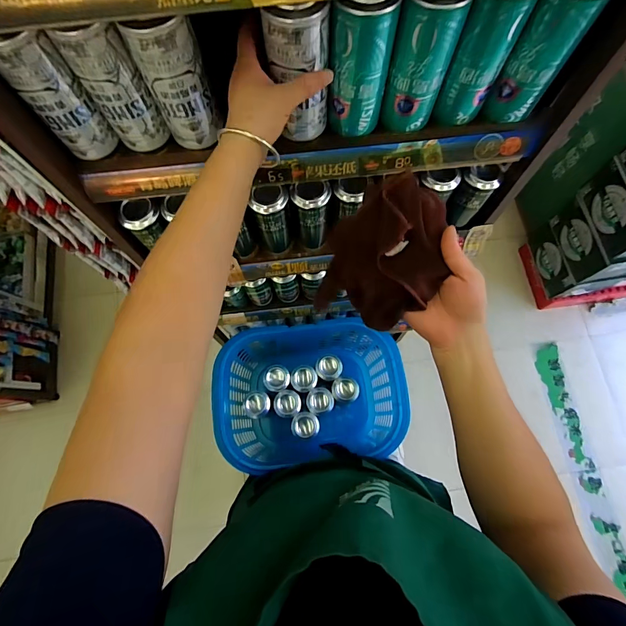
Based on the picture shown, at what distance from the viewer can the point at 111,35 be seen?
341mm

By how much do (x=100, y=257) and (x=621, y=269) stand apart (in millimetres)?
1578

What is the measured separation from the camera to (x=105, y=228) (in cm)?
55.2

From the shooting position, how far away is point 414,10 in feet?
1.117

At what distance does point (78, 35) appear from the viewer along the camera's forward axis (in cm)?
33.4

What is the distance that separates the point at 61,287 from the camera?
170.1 centimetres

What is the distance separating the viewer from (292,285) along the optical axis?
85.5 centimetres

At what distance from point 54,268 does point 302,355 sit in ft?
4.353

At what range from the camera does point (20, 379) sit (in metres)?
1.387

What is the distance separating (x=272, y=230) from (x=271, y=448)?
0.633 meters

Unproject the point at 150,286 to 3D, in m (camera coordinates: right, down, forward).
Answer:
(-0.142, -0.024, 0.317)

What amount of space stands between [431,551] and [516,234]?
173.4cm

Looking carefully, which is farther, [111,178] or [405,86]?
[111,178]

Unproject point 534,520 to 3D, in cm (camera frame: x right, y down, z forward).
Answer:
(21.4, 20.1, 34.9)

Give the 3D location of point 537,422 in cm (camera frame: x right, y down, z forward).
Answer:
(92.2, 45.0, 148.5)

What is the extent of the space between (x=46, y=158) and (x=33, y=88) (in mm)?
88

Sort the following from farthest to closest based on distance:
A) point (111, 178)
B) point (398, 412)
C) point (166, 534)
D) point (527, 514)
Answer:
1. point (398, 412)
2. point (111, 178)
3. point (527, 514)
4. point (166, 534)

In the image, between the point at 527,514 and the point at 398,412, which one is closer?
the point at 527,514

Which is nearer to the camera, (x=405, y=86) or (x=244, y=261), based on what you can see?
(x=405, y=86)

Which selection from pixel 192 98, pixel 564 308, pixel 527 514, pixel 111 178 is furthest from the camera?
pixel 564 308

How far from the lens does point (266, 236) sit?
650 mm

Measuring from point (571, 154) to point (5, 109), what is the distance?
1.651 m

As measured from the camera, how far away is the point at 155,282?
31.6 centimetres
